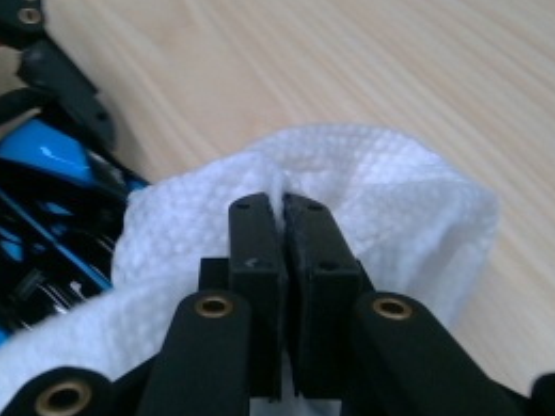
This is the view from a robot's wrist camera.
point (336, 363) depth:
7.3 centimeters
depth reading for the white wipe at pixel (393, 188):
10.3 centimeters
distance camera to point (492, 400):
5.3 centimeters
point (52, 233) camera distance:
12.3 centimeters
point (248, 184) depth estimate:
9.6 centimeters
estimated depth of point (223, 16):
21.1 centimeters
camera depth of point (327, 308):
7.1 centimeters
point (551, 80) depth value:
19.3 centimeters
